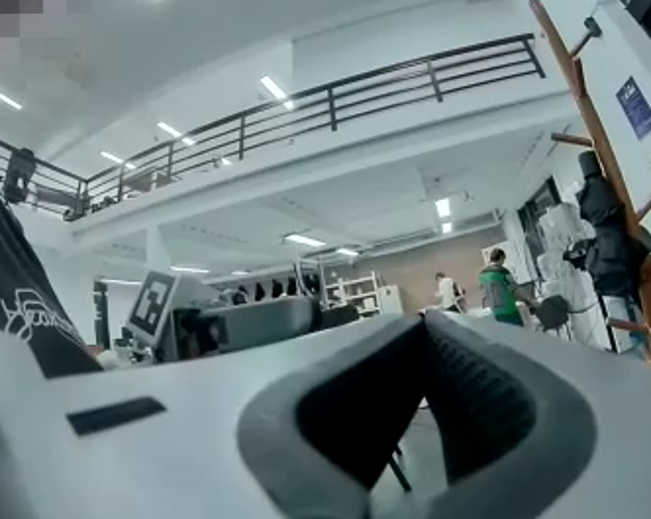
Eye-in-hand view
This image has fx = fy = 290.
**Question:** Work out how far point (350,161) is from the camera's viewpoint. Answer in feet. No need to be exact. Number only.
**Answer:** 9

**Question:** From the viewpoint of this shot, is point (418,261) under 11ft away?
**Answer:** No.

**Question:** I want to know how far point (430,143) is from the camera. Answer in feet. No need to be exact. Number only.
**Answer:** 8

